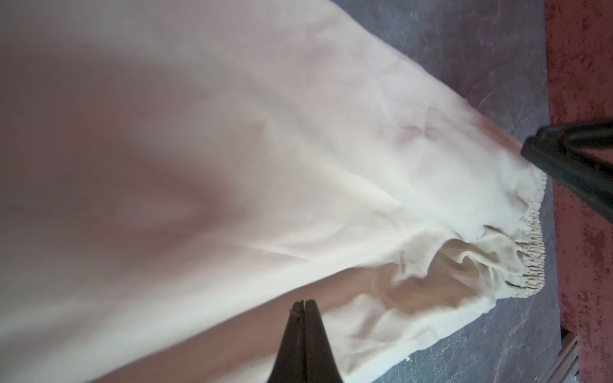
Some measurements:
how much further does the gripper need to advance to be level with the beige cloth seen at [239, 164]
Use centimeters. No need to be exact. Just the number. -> 8
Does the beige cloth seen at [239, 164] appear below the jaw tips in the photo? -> no
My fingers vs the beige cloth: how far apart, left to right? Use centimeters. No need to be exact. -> 4 to the left
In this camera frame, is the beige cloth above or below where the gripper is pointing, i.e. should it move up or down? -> up
